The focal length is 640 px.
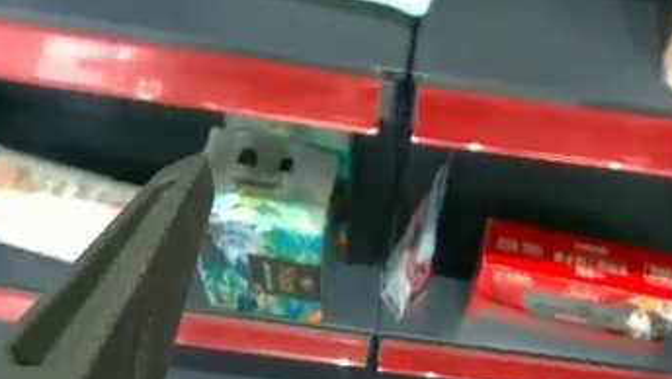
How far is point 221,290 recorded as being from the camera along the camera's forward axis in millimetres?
714

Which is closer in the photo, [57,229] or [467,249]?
[57,229]

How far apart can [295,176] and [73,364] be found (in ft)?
1.801

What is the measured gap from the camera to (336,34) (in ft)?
1.479

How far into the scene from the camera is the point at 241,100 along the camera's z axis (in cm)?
44.7

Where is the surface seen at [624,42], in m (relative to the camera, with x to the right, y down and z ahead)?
(0.217, -0.111, 0.461)

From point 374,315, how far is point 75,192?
1.173ft

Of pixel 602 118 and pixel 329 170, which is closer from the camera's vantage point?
pixel 602 118

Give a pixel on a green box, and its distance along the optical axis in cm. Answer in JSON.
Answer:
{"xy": [268, 221], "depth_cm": 60.7}

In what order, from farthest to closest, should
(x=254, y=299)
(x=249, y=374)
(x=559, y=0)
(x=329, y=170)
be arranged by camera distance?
(x=249, y=374), (x=254, y=299), (x=329, y=170), (x=559, y=0)

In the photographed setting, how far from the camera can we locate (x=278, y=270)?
661 mm

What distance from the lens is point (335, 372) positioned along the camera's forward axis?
1085mm

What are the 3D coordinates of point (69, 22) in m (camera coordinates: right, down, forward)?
(-0.171, -0.108, 0.440)

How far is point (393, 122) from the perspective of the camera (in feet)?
1.468

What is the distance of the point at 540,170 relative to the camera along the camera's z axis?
2.716ft

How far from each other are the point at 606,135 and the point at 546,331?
39.0 cm

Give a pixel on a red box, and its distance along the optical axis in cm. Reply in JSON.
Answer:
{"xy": [590, 274], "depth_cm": 66.8}

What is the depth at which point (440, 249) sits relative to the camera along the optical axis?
0.837 meters

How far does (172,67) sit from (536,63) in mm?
249
